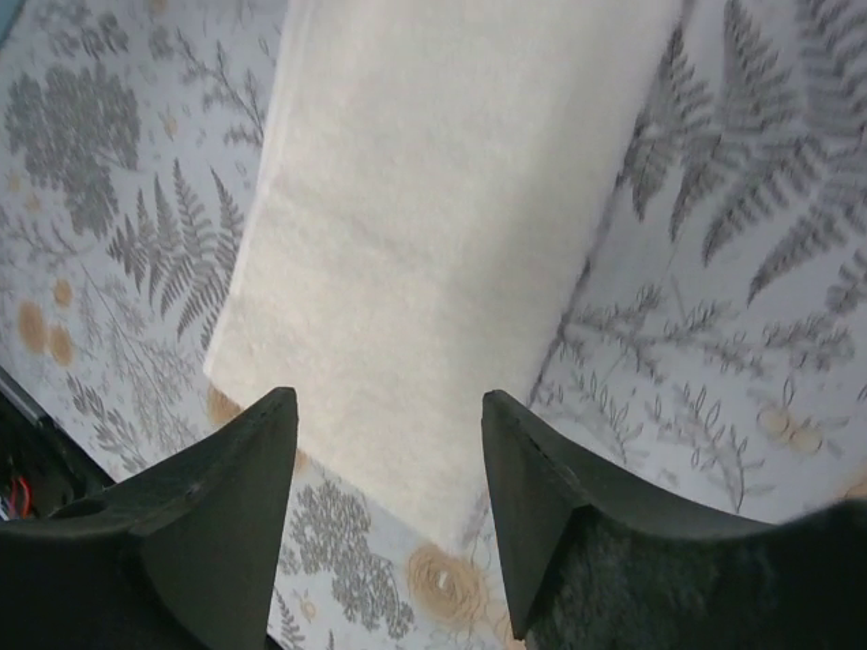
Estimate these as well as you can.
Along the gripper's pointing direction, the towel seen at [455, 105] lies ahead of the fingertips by 13 cm.
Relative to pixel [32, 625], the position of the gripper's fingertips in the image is higher.
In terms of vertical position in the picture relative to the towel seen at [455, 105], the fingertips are further down.
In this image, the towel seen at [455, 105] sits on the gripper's right.
